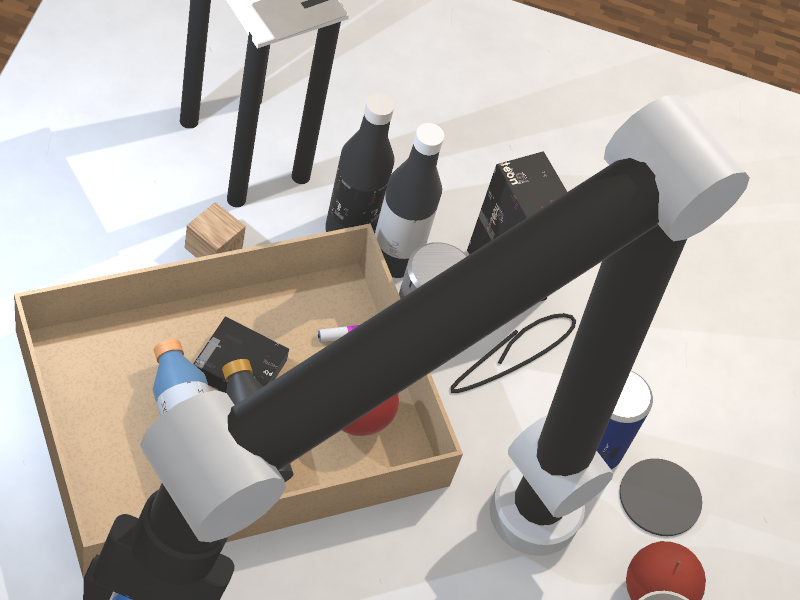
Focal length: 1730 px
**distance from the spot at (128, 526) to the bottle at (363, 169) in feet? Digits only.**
2.2

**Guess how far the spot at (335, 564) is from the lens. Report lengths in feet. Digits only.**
5.9

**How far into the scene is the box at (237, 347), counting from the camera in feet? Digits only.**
6.1

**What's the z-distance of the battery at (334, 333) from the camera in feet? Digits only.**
6.3

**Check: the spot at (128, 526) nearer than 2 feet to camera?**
Nope.

